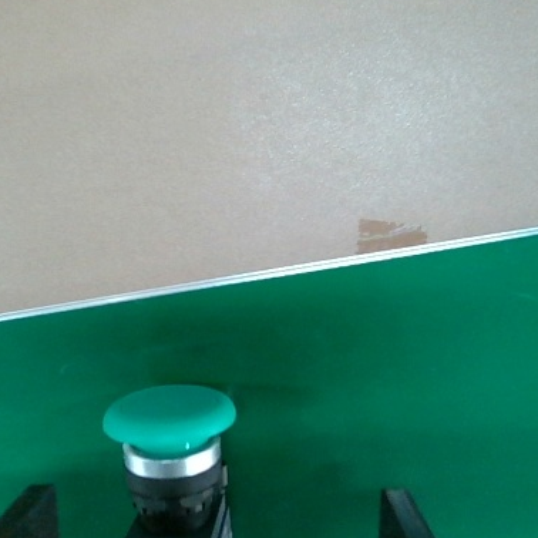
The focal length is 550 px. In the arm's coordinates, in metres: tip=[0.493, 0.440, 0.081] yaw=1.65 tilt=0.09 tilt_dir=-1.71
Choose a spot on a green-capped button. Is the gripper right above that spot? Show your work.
Green-capped button: pixel (168, 450)
Spot straight below the gripper: (226, 493)
Gap right in the image ≈ -0.015 m
Gap up in the image ≈ 0.019 m
Image right, in the arm's axes = (cos(yaw), sin(yaw)) = (cos(1.65), sin(1.65)) = (-0.079, 0.997)
Image up, in the arm's axes = (-sin(yaw), cos(yaw)) = (-0.997, -0.079)
Move = gap right × image right + gap up × image up = -0.015 × (-0.079, 0.997) + 0.019 × (-0.997, -0.079) = (-0.018, -0.016) m
Goal = tip + move = (0.493, 0.440) + (-0.018, -0.016) = (0.475, 0.424) m
Length of the move = √((-0.018)² + (-0.016)²) = 0.024 m
Lined up (within 0.02 m)? 0.024 ≥ 0.02, so no
